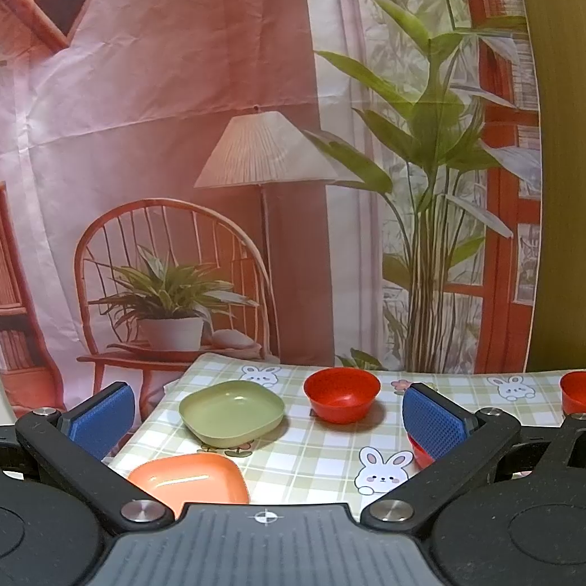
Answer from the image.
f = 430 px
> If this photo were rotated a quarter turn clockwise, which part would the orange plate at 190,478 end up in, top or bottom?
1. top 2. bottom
1
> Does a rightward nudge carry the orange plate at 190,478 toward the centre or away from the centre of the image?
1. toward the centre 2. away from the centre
1
